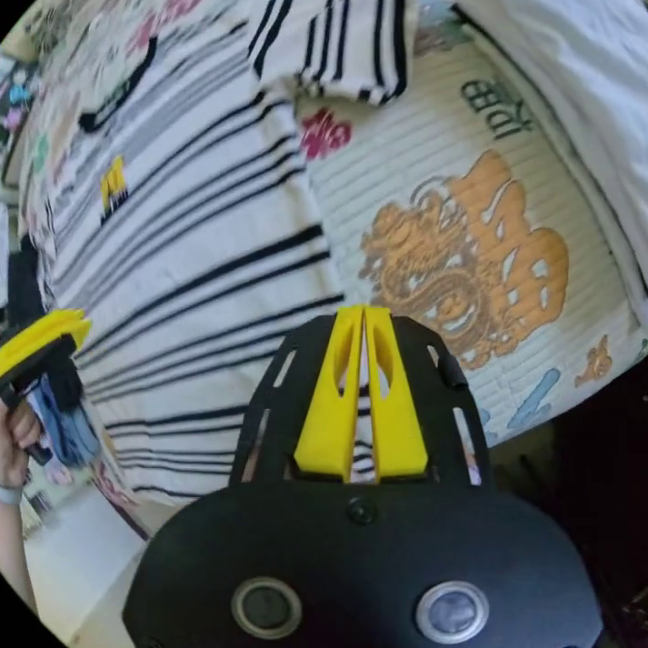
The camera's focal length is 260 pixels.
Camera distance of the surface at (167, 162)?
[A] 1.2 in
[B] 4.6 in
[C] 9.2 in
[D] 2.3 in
C
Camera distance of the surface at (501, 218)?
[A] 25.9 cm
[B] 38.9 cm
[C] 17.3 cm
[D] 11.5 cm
C
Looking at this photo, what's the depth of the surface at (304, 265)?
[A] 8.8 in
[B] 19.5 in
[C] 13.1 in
A
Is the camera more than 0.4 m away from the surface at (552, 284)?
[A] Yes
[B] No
B
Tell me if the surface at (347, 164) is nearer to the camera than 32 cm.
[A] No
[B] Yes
B
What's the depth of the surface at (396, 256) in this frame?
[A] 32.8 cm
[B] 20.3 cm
B
